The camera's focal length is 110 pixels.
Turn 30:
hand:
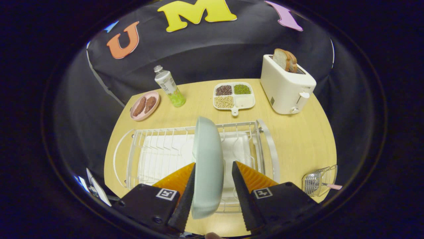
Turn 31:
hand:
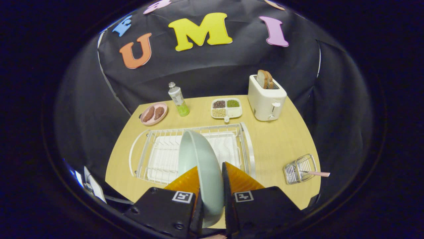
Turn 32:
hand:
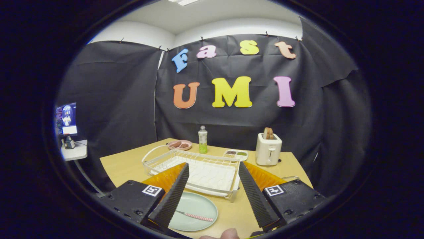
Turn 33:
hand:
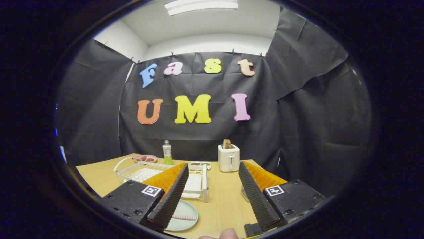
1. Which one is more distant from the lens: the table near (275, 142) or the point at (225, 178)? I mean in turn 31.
the table near (275, 142)
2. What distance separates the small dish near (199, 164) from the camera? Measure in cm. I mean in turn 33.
70.8 centimetres
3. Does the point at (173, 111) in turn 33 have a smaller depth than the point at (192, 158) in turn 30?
no
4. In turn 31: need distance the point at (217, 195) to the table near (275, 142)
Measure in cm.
39.3 centimetres
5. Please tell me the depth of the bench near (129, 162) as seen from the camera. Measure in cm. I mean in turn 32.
40.6 centimetres
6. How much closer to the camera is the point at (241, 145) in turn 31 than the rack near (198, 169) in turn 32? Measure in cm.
6.5 centimetres
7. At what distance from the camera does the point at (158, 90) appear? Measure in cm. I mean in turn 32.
105.6 centimetres
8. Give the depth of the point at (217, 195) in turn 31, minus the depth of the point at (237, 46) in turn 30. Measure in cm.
-31.0 centimetres
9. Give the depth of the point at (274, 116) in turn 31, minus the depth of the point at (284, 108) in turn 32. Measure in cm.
-29.3 centimetres
